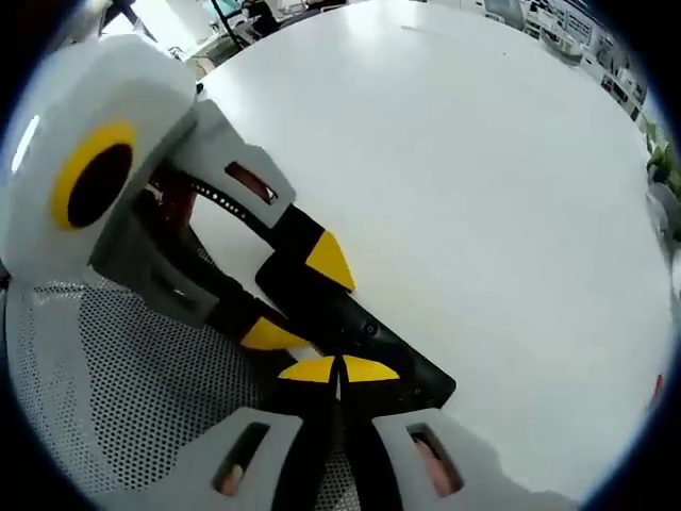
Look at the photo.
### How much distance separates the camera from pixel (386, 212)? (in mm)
approx. 182 mm

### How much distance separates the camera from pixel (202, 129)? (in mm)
approx. 70 mm

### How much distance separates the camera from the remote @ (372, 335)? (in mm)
approx. 150 mm

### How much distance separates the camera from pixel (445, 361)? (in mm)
approx. 137 mm

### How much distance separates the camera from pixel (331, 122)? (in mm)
approx. 224 mm

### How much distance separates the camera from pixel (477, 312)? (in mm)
approx. 143 mm

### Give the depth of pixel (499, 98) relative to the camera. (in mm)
approx. 192 mm

